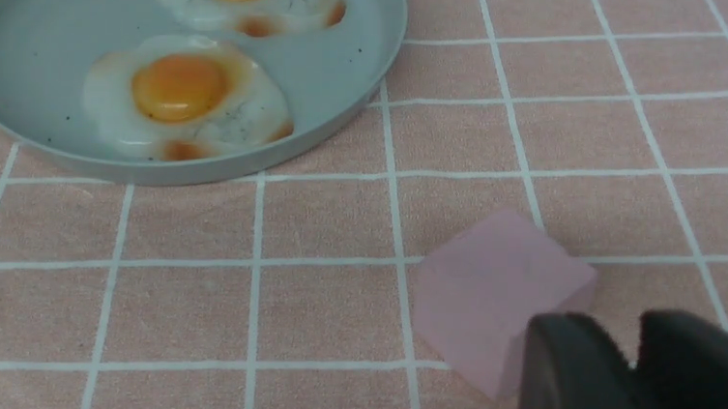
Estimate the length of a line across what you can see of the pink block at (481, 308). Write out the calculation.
Physical size ≈ 4.6 cm
Opposite edges: (441, 355), (546, 235)
Apparent size = √((546 − 441)² + (355 − 235)²) = 159 px
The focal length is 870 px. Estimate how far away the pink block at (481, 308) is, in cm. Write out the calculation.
Distance from the camera = focal length × physical size / apparent size = 870 × 4.6 / 159 = 25.2 cm
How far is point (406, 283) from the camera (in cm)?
28.4
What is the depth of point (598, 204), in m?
0.304
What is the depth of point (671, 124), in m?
0.330
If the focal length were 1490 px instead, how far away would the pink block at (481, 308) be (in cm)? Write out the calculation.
Distance from the camera = focal length × physical size / apparent size = 1490 × 4.6 / 159 = 43.1 cm
